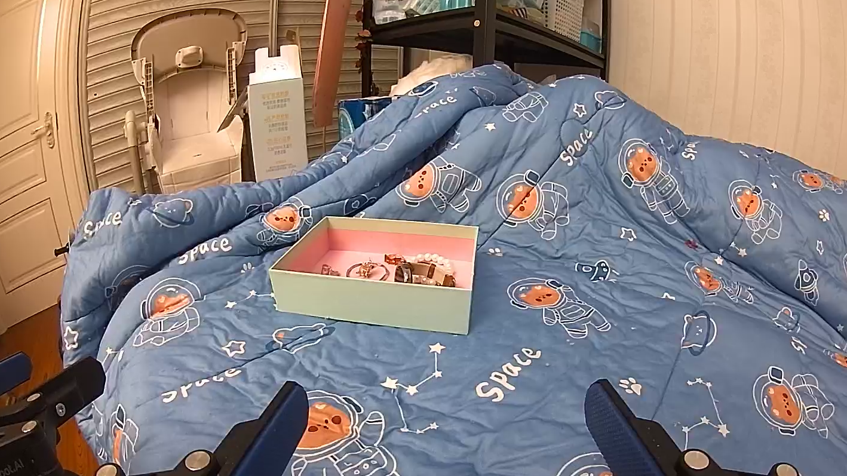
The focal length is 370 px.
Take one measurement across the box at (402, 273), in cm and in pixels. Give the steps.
Actual size ≈ 22.1 cm
Edge pixels: (276, 261), (472, 280)
Size in pixels = sqrt((472 - 276)^2 + (280 - 261)^2) = 197 px
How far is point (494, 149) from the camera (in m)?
0.482
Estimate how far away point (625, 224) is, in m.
0.492
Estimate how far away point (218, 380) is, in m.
0.255
